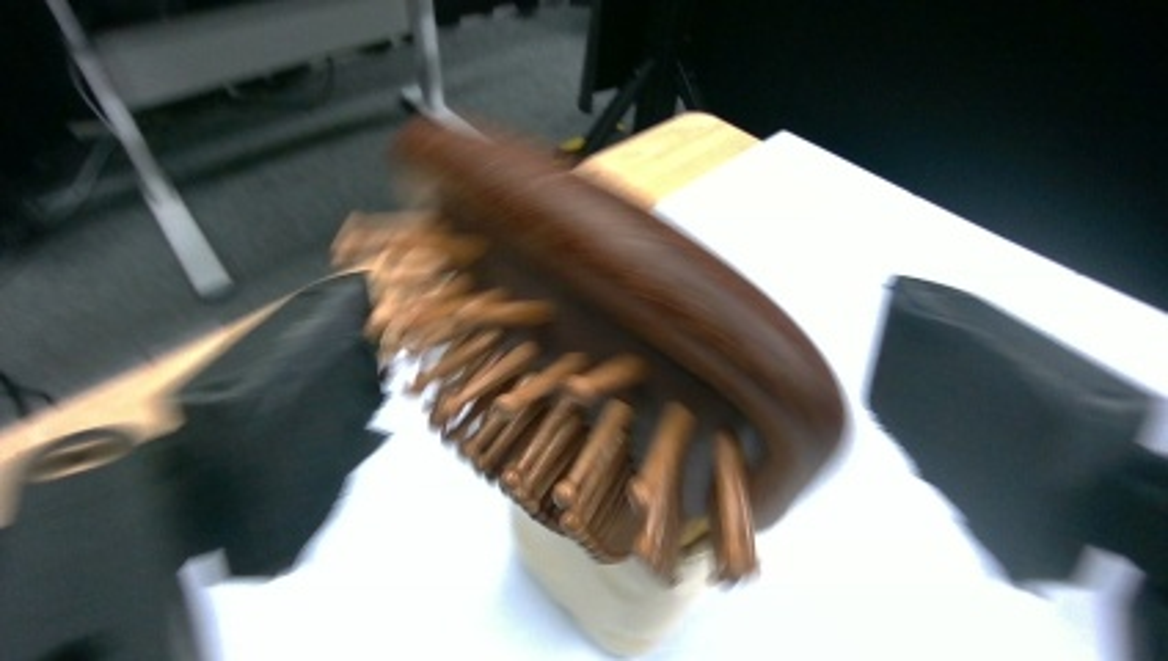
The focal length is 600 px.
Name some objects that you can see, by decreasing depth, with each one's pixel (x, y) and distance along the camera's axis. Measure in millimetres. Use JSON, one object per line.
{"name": "black tripod", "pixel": [662, 78], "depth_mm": 1364}
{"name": "beige cup", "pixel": [626, 610], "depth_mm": 199}

